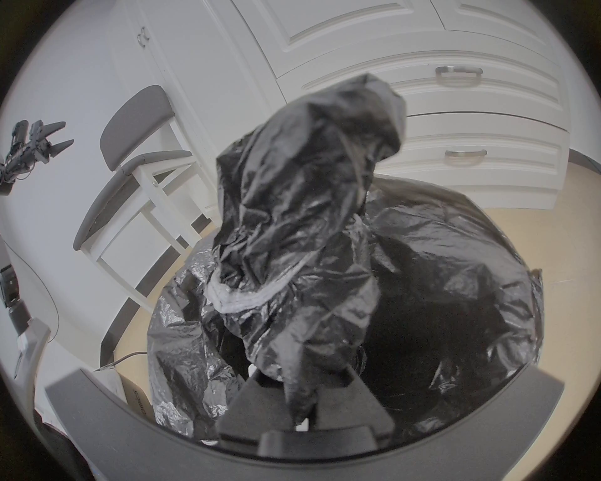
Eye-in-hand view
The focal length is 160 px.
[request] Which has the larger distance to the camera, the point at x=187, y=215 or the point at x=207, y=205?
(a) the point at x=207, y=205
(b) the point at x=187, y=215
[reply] (b) the point at x=187, y=215
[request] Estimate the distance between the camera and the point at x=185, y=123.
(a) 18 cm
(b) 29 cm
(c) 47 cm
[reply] (c) 47 cm
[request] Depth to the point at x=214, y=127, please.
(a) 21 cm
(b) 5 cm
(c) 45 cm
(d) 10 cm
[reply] (c) 45 cm
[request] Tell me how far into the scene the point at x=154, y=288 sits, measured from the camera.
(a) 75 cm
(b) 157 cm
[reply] (a) 75 cm
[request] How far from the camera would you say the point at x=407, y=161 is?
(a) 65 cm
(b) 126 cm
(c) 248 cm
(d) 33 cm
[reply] (d) 33 cm
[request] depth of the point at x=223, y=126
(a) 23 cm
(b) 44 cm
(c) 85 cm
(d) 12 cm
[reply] (b) 44 cm
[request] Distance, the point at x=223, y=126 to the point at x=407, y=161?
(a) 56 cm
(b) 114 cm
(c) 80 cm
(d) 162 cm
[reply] (a) 56 cm
